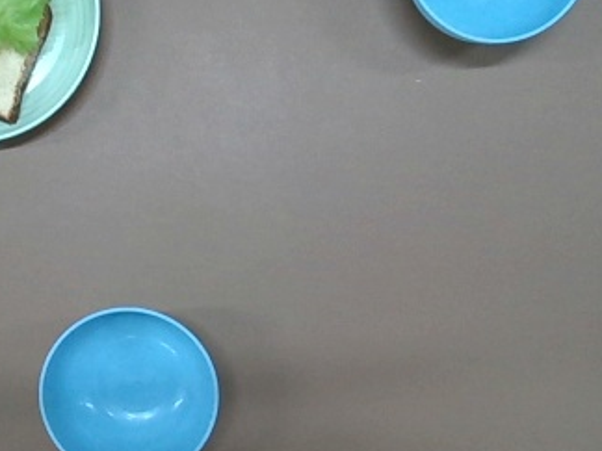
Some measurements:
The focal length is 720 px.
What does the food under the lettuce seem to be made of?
Bread
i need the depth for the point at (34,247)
Along the camera's viewing axis, the point at (34,247) is 22.0 in out.
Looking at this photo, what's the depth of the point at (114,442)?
Seen from the camera, the point at (114,442) lies at a depth of 21.6 in.
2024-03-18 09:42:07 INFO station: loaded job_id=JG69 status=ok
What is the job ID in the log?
JG69
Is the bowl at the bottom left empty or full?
The bowl at the bottom left is empty.
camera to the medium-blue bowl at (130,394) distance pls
The camera is separated from the medium-blue bowl at (130,394) by 22.0 in.
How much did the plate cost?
I can't tell the plate's price from the photo.
